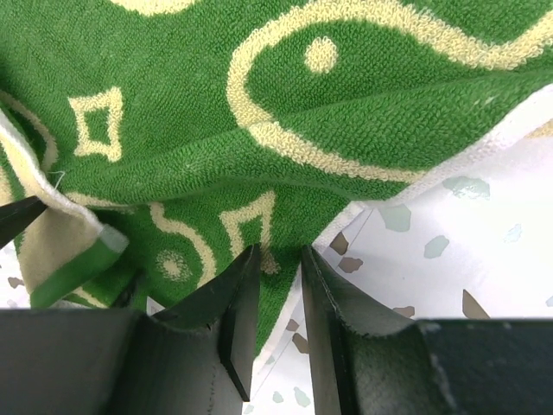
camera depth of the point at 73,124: 16.1 centimeters
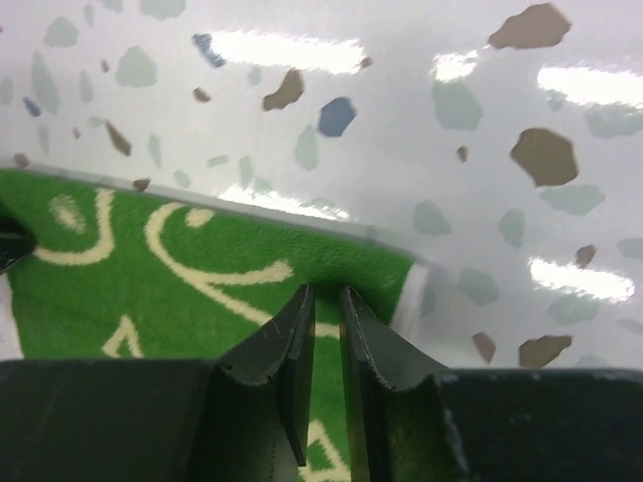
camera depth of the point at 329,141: 14.7 centimeters
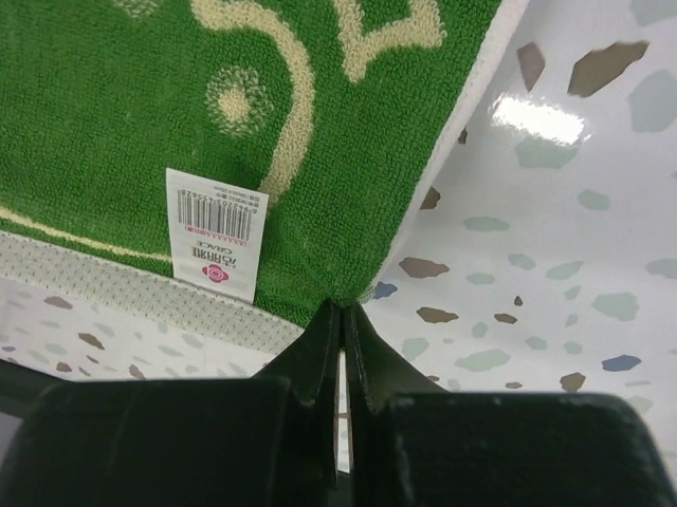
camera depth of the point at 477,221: 16.1 centimeters
